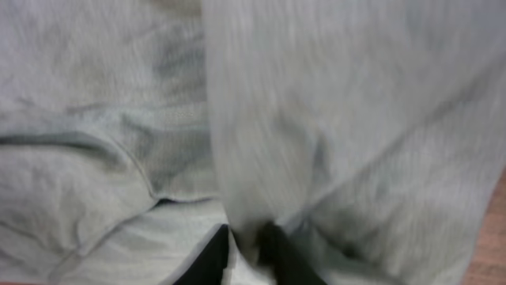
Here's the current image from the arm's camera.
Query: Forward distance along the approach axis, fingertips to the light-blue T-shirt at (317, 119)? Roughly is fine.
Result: 6 cm
